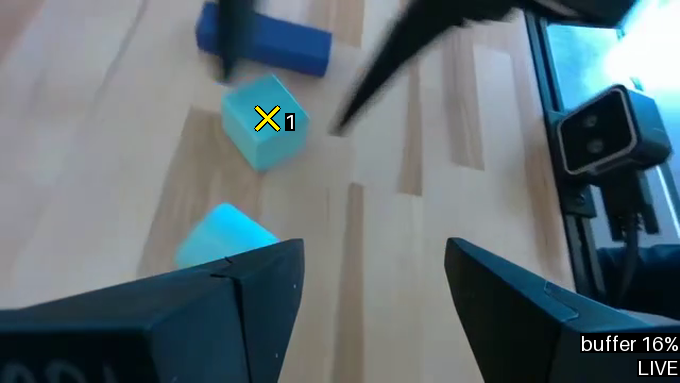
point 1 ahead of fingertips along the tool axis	71 mm
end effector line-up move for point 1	47 mm left, 33 mm up
